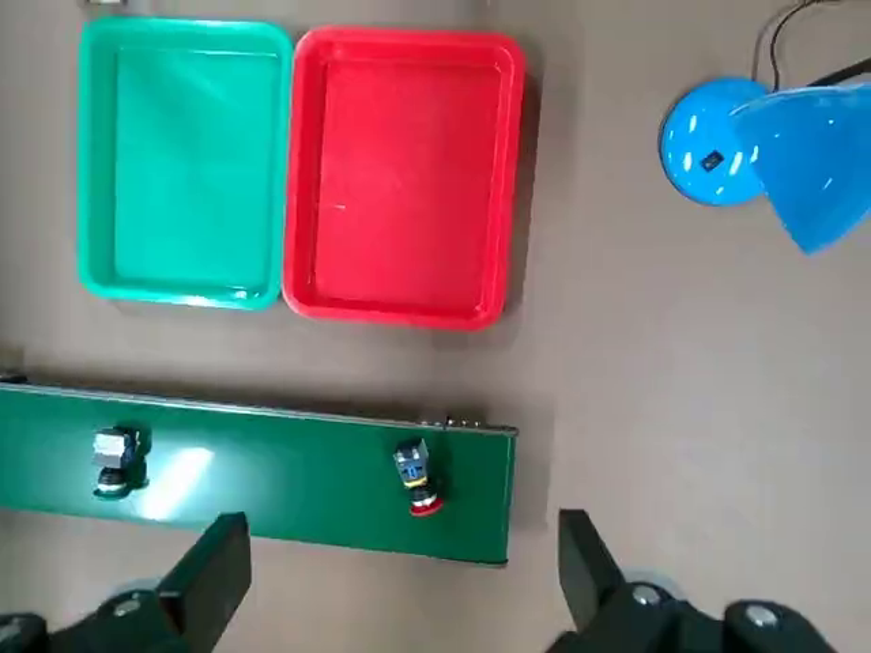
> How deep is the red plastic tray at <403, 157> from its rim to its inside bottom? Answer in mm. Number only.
28
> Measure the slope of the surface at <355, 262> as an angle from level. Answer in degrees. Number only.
0
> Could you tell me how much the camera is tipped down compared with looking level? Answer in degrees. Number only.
83
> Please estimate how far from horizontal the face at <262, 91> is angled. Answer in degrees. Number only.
1
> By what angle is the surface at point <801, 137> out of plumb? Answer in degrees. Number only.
71
